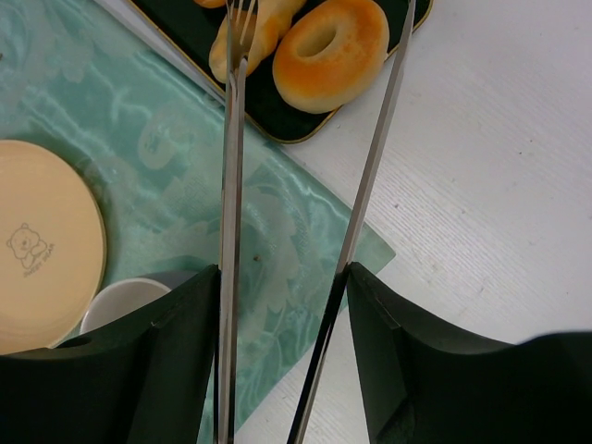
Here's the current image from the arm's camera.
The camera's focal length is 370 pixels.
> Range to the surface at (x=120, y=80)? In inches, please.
Looks like 13.3 inches.
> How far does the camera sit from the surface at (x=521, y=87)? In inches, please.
Depth: 11.7 inches.
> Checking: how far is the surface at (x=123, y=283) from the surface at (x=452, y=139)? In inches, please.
Looks like 10.8 inches.
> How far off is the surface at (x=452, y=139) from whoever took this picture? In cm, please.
30.5 centimetres or so.
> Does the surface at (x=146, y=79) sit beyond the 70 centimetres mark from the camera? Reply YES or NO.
NO.
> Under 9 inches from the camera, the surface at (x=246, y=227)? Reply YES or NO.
NO.
